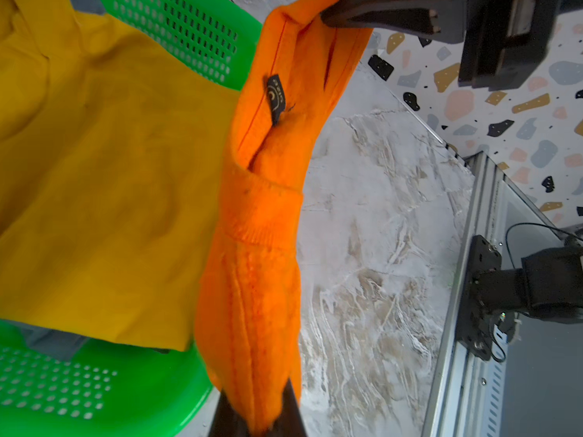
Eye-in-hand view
Given 30 centimeters, is the spot at pixel (51, 1) nearer the camera than that? yes
Pick the farther one: the spot at pixel (101, 229) or the spot at pixel (414, 225). spot at pixel (414, 225)
Please tell me the depth of the basket @ (12, 388) as seen from the camera. Measure in cm. Not visible? Then just say 'absent'. 14.1
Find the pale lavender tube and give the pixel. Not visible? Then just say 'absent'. absent
Could you estimate how far the mustard yellow t-shirt @ (52, 187) is from the camera (cm)? Not visible? Then just say 'absent'. 17.4
